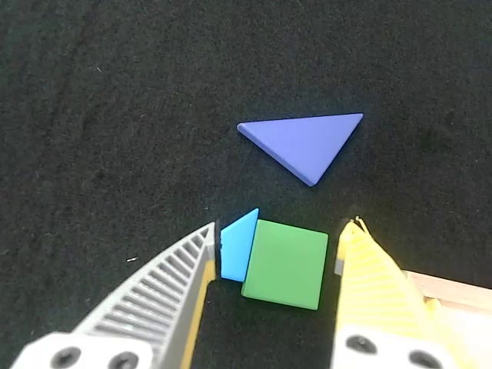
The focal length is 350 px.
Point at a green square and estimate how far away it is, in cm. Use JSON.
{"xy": [284, 274], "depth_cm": 15.6}
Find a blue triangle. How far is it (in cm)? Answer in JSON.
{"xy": [304, 145], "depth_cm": 17.0}
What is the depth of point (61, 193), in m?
0.156
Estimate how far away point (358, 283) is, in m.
0.109
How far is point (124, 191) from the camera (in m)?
0.160
